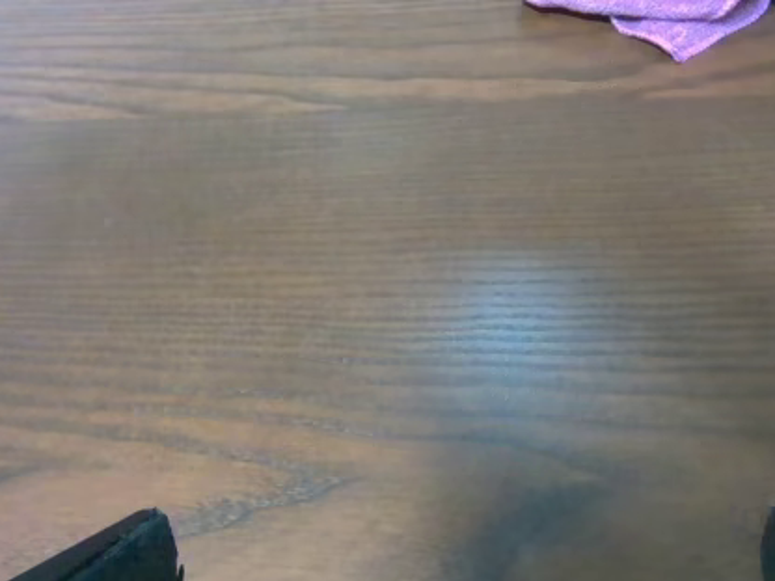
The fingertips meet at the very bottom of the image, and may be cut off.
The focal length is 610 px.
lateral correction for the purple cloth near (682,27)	right
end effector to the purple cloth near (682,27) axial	252 millimeters
